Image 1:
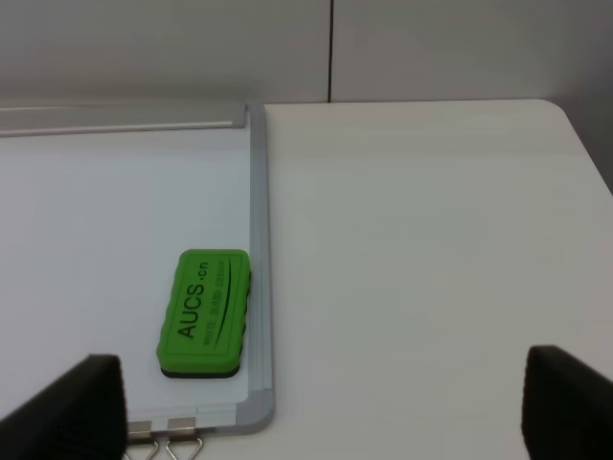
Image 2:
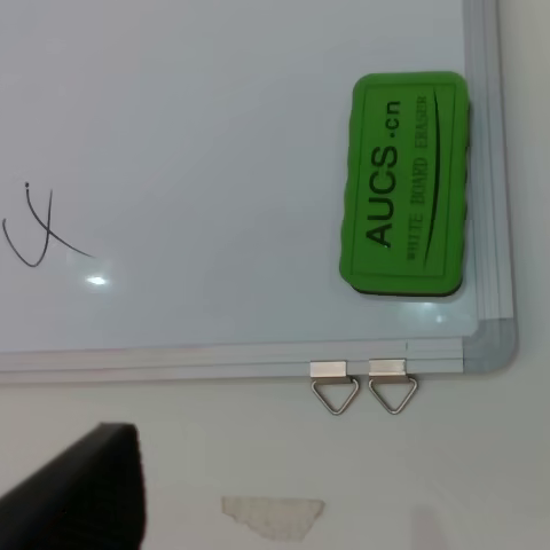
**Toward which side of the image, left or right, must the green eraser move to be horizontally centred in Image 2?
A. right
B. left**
B

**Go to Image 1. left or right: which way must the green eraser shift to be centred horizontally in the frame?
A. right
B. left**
A

